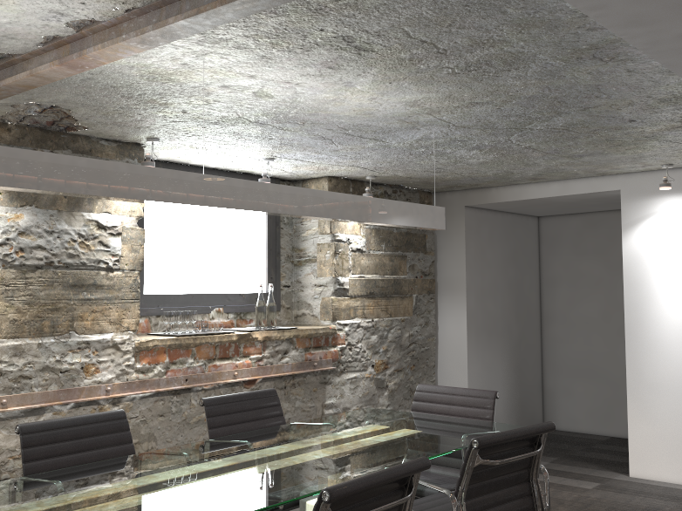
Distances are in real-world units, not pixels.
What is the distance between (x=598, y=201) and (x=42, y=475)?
4963 millimetres

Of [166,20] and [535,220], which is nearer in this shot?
[166,20]

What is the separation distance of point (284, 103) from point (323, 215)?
580mm

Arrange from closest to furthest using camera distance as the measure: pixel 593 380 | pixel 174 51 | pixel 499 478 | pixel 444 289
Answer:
pixel 174 51
pixel 499 478
pixel 444 289
pixel 593 380

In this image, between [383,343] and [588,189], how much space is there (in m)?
1.91

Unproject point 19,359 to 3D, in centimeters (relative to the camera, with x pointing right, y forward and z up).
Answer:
(-155, 372, -50)

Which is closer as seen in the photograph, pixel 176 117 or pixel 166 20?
pixel 166 20

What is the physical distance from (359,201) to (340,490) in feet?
5.17

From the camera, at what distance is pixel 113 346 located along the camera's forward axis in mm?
4123

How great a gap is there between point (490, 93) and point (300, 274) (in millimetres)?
2766

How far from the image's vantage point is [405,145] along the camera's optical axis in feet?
14.4

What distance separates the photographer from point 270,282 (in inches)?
219

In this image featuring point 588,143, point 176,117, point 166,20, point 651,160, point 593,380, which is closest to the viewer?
point 166,20

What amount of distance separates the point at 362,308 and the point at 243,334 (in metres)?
1.23

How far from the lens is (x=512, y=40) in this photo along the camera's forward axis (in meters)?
2.53

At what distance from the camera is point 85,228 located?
4.01 meters

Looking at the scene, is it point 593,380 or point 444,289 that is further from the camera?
point 593,380

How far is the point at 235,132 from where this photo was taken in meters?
4.01

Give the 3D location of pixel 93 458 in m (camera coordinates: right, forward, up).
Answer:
(-0.99, 3.09, -0.81)

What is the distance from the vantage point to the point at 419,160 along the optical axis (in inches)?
194

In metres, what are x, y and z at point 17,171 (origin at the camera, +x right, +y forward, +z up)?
(-0.90, 2.15, 0.24)

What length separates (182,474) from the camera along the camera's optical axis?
2.66 metres

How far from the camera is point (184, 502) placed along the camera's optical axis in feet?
7.58
